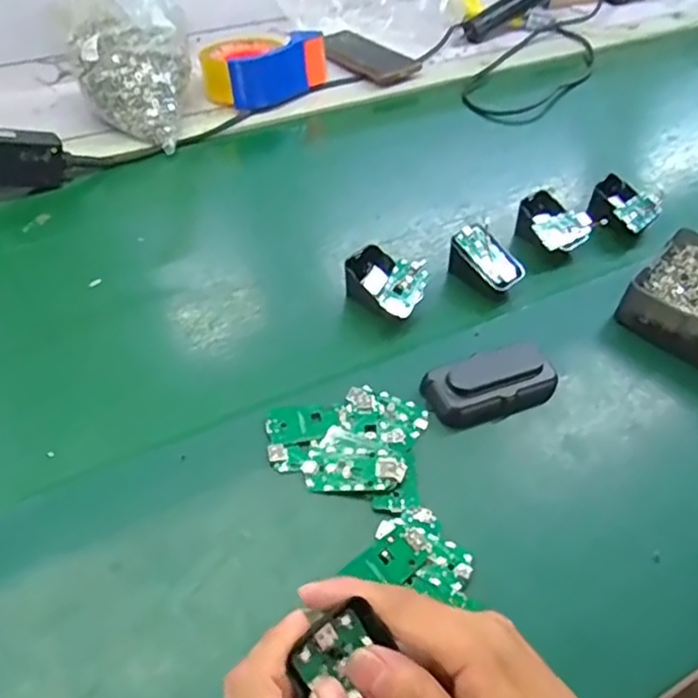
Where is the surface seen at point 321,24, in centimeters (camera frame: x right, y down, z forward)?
(-4.2, -49.5, 101.9)

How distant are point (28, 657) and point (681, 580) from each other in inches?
17.93

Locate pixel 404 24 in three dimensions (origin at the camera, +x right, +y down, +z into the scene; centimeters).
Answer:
(8.9, -52.0, 107.0)

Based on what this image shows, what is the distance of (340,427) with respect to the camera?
498mm

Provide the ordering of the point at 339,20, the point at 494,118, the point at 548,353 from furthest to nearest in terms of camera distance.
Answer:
1. the point at 339,20
2. the point at 494,118
3. the point at 548,353

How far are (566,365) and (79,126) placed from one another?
0.64 m

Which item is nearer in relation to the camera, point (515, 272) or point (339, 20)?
point (515, 272)

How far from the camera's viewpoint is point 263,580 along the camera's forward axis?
425 millimetres

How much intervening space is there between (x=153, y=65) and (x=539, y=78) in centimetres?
53.8

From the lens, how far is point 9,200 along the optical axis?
718 millimetres

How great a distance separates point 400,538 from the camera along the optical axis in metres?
0.44

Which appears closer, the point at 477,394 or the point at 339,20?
the point at 477,394

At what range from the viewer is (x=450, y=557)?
44.4 centimetres

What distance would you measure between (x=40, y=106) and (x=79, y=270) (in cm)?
34.0

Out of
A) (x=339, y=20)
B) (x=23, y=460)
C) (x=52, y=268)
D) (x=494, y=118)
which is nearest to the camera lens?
(x=23, y=460)

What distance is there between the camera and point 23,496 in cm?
48.3

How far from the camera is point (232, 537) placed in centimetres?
44.4

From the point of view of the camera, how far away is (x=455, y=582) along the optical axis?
0.43 metres

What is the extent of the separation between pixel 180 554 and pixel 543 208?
491 millimetres

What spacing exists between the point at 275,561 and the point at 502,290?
0.33 metres

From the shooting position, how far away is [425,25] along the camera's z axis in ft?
3.48

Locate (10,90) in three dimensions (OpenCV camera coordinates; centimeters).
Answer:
(-44.2, -33.8, 87.2)
